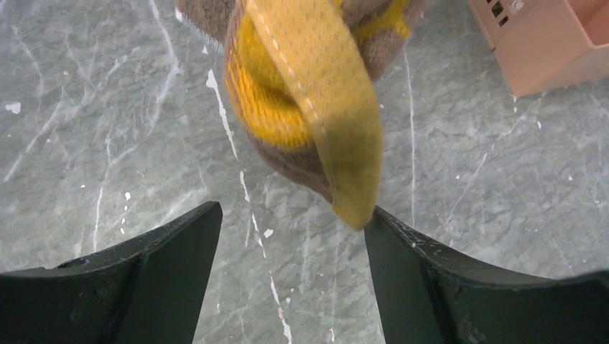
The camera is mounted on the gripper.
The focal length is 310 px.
the brown-and-yellow towel at <309, 100> depth (from camera)	7 cm
